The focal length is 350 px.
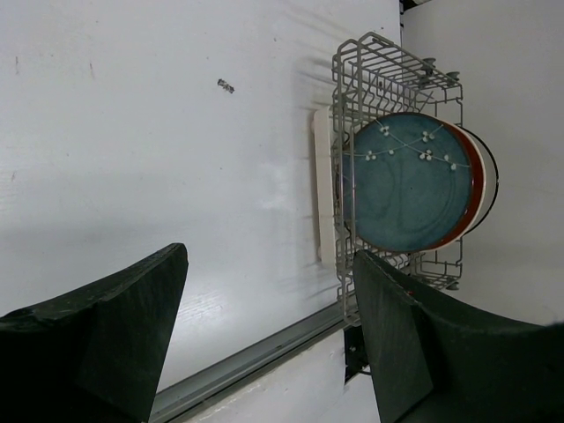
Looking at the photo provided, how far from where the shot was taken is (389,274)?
0.108 meters

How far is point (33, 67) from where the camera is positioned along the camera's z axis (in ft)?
1.066

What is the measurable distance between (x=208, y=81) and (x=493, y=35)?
2.352 ft

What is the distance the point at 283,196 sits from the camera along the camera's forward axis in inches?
22.54

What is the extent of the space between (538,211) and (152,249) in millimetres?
815

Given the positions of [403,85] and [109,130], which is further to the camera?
[403,85]

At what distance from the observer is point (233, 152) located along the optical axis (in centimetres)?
49.7

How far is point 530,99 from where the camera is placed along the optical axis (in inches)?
29.81

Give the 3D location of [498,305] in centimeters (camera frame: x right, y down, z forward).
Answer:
(53.5, 22.4, 84.8)

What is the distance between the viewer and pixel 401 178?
557mm

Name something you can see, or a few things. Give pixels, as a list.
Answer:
- rack [387, 67]

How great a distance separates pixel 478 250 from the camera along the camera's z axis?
865mm

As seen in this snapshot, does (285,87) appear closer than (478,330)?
No

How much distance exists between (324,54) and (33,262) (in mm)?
563

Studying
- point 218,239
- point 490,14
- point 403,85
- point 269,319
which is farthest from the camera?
point 490,14

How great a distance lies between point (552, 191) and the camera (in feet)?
2.454

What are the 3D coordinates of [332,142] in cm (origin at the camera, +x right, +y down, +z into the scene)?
(8.6, -12.3, 59.0)

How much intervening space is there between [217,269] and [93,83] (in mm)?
269
